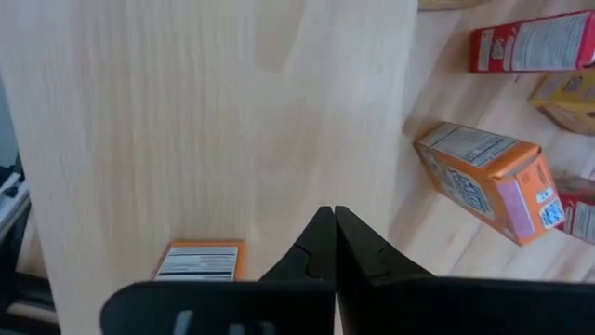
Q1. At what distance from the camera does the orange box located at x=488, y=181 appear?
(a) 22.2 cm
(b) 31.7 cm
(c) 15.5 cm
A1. (a)

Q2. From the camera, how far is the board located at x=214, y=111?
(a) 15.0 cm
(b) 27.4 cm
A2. (a)

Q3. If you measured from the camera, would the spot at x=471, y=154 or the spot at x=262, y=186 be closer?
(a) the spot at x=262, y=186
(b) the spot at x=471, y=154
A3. (a)

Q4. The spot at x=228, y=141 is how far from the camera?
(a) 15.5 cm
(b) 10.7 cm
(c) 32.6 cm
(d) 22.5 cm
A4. (a)

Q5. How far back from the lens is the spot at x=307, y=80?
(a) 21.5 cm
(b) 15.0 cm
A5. (b)

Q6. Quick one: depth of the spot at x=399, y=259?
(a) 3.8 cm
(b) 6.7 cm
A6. (b)

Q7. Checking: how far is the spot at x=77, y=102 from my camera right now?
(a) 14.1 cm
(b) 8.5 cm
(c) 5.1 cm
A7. (a)

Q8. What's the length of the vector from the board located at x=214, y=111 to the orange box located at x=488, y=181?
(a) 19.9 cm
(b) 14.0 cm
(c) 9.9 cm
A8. (a)

